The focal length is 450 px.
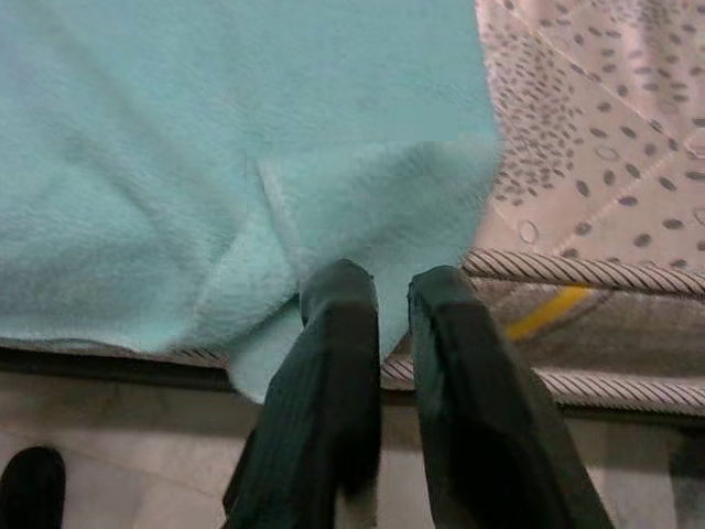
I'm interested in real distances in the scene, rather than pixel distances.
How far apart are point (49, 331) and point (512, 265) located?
189 millimetres

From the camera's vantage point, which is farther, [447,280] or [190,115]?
[190,115]

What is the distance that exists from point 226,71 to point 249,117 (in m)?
0.034

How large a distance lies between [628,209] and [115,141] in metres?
0.226

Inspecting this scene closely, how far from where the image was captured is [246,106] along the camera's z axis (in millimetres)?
187

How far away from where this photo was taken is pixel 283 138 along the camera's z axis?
0.174 meters

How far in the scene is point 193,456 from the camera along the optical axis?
0.563 m

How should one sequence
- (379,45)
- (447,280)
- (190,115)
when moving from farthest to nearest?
(379,45), (190,115), (447,280)

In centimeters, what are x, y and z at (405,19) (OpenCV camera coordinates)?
(2.8, -12.3, 22.8)

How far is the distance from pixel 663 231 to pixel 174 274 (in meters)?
0.208

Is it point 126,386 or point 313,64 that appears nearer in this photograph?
point 313,64

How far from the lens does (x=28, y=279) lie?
0.165 m

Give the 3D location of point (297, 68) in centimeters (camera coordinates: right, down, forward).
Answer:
(-2.4, -8.6, 20.2)

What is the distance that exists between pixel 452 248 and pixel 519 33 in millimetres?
140

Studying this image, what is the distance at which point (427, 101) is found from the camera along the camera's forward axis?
20.6cm

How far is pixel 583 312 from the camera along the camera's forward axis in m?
0.196

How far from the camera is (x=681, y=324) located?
0.199 meters

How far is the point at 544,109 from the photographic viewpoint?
0.224 meters

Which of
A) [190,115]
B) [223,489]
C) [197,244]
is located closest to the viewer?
[197,244]

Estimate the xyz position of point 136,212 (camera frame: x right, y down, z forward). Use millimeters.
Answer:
(-77, -17, 162)

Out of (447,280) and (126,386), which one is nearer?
(447,280)

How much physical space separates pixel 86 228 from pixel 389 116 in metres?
0.127

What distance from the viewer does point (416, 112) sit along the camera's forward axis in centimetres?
20.1
